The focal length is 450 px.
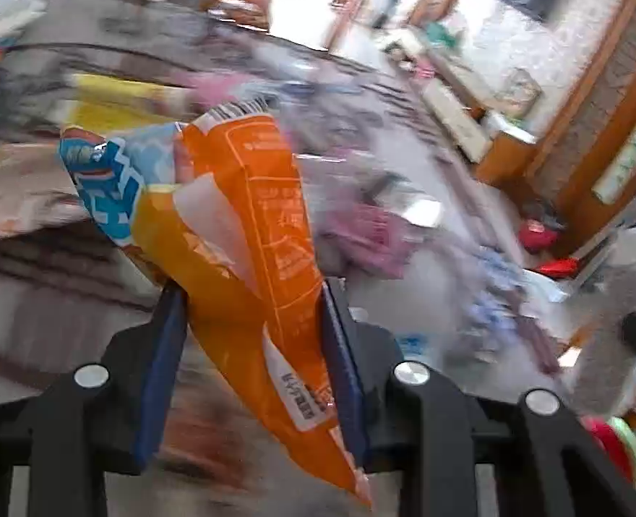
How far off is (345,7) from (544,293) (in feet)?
6.187

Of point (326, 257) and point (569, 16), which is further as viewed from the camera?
point (569, 16)

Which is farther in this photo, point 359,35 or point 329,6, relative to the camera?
point 359,35

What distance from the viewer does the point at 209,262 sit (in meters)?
0.104

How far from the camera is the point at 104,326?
0.237m

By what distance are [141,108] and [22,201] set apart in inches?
4.49

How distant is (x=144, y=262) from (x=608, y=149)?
8.894ft

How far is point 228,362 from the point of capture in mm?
114

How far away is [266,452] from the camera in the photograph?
0.233 metres

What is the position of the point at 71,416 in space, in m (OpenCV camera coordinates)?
(-0.040, 0.029, 0.064)

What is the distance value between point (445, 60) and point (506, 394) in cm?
338.9

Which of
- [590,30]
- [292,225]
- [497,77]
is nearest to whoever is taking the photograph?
[292,225]

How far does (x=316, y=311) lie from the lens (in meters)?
0.116

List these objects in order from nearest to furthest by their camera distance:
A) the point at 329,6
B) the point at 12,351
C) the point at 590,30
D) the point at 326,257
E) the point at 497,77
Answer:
the point at 12,351 → the point at 326,257 → the point at 329,6 → the point at 590,30 → the point at 497,77

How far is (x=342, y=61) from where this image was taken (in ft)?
2.466

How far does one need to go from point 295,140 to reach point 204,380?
0.312 metres

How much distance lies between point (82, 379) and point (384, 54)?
4361mm

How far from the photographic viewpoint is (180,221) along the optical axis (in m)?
0.102

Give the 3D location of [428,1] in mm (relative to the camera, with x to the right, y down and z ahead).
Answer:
(1204, -2507, 3859)

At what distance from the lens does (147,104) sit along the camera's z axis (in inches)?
11.11

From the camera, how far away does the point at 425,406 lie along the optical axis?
0.245 feet

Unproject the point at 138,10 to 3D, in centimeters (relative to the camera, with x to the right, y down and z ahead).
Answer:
(-26.9, -37.3, 56.0)

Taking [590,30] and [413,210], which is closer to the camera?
[413,210]
